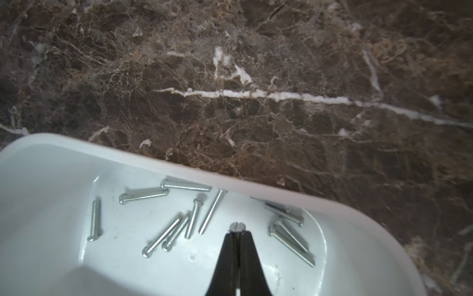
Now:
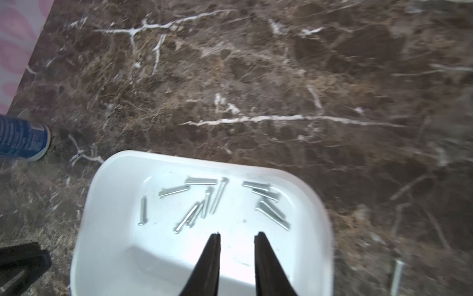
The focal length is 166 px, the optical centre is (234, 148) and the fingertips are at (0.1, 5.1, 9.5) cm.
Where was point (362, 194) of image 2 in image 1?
[421, 223]
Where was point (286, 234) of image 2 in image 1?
[308, 271]
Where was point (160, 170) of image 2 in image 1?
[118, 165]
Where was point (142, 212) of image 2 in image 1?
[94, 221]
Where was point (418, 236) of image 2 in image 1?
out of view
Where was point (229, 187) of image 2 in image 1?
[229, 196]
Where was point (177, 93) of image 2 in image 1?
[152, 39]
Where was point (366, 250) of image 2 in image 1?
out of view
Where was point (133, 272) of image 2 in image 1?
out of view
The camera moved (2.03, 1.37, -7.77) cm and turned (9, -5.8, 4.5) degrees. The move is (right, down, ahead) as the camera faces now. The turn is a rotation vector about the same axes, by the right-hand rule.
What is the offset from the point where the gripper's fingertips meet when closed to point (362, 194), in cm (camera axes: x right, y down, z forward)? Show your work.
In image 1: (421, 223)
Lens distortion: small
With the camera's turn undone = (421, 223) rotated by (-9, 5.8, -4.5) degrees = (493, 251)
Shift in x = 493 - 362 = 131 px
Pixels from centre = 493 - 234 = 259 px
Depth = (focal length * move right - pixels from centre * move ahead) / shift = (166 * 2.03 - 259 * (-7.77)) / 131 = (336.98 - (-2012.43)) / 131 = 2349.41 / 131 = 17.9 cm
Right of the camera ~ 13.9 cm
Down from the camera ~ 4.6 cm
Offset = (right, down, depth) - fingertips = (13.9, 4.6, 17.9) - (0.1, 5.1, 9.5) = (13.8, -0.5, 8.4) cm
If I closed now, would that point be between the fingertips? no
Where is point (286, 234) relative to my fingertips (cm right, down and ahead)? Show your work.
In image 1: (308, 271)
Lens distortion: small
With the camera's turn undone = (308, 271) rotated by (-9, 5.8, -4.5) degrees = (355, 318)
Shift in y = 318 - 234 = 84 px
Pixels from centre = 318 - 148 = 170 px
Depth = (focal length * move down - pixels from centre * move ahead) / shift = (166 * 1.37 - 170 * (-7.77)) / 84 = (227.42 - (-1320.9)) / 84 = 1548.32 / 84 = 18.4 cm
Right of the camera ~ 5.8 cm
Down from the camera ~ 8.9 cm
Offset = (right, down, depth) - fingertips = (5.8, 8.9, 18.4) - (0.1, 5.1, 9.5) = (5.7, 3.8, 8.9) cm
If I closed now, would that point be between the fingertips? no
